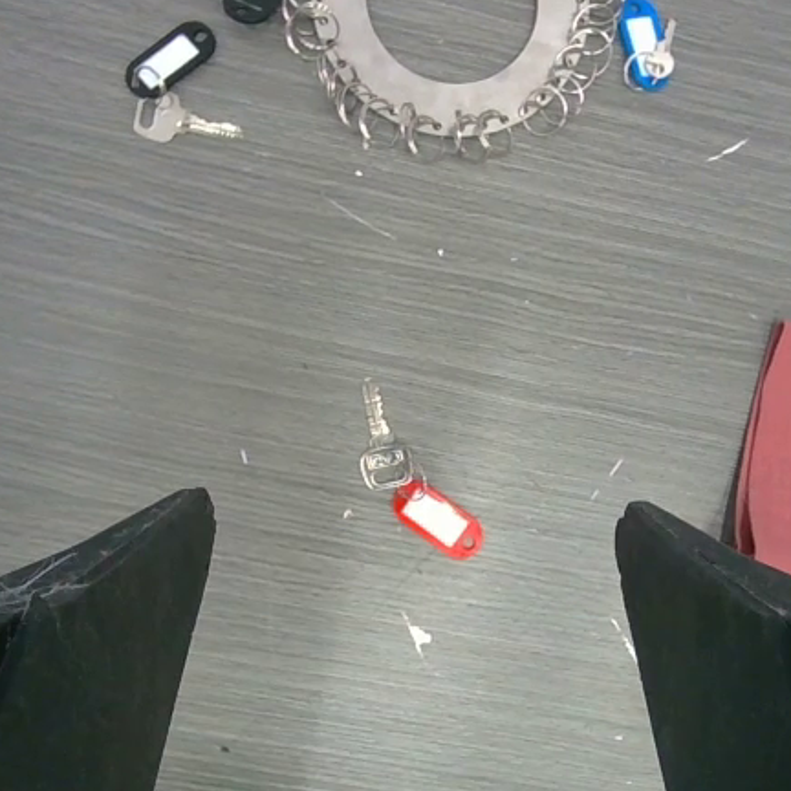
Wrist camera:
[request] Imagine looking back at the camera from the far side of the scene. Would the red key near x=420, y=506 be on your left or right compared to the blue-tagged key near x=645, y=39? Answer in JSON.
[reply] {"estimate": "right"}
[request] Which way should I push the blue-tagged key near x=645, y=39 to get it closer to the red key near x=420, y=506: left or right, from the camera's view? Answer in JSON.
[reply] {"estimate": "left"}
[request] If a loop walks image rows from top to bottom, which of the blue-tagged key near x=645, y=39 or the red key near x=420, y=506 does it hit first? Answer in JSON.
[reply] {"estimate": "the blue-tagged key"}
